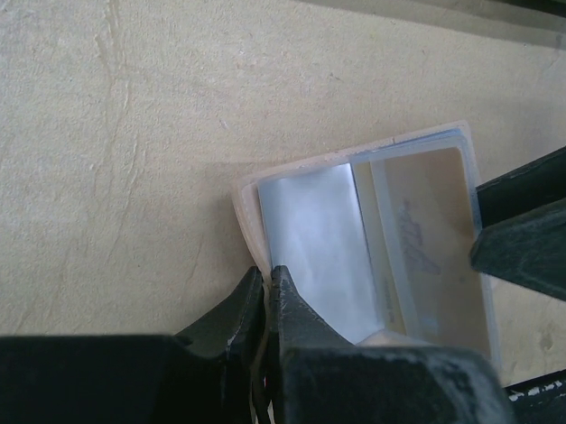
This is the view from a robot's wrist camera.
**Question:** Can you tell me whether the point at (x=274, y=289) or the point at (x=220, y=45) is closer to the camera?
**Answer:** The point at (x=274, y=289)

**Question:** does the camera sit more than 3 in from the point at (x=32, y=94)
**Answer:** Yes

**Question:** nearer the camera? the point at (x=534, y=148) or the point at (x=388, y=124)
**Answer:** The point at (x=388, y=124)

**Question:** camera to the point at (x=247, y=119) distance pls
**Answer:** 6.2 in

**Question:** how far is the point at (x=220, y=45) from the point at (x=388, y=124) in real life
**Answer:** 3.7 in

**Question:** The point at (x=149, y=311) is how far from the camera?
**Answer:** 5.6 in

